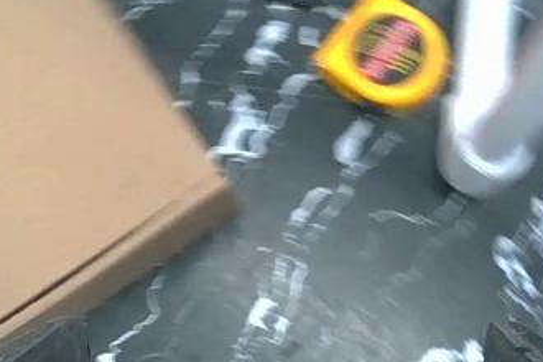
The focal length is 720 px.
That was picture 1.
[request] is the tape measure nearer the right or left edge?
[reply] Right.
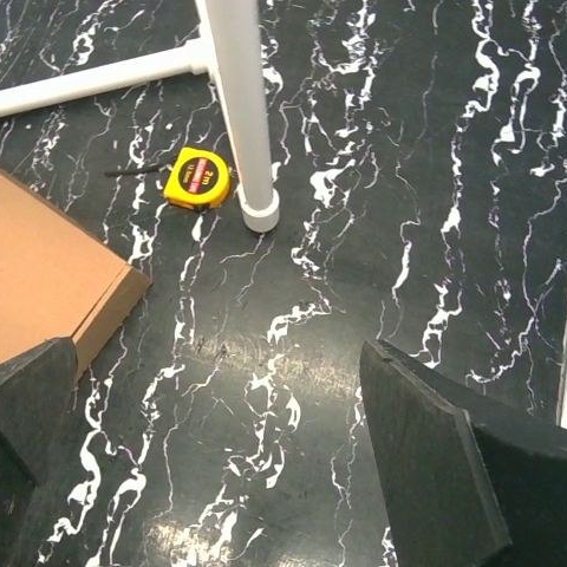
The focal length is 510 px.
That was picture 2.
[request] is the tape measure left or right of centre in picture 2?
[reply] Left.
